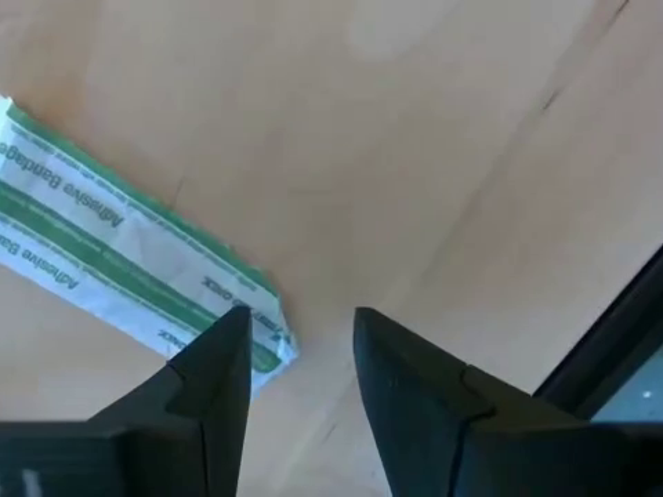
Q: Tell me if the green-printed strip wrapper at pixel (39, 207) is further right than the fingers.
A: no
Q: What's the image-vertical offset of the green-printed strip wrapper from the gripper's line in the wrist camera? Round it.
A: 1 in up
